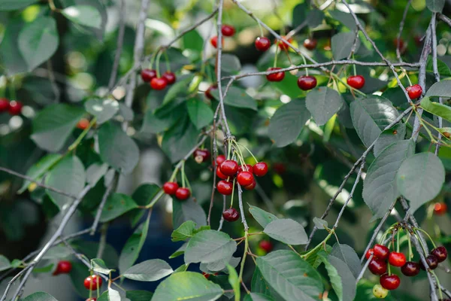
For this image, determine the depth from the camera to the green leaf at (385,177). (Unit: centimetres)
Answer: approximately 60.7 cm
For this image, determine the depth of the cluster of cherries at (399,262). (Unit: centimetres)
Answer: approximately 63.3 cm
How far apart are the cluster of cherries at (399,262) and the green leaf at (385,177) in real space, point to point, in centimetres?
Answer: approximately 9.2 cm
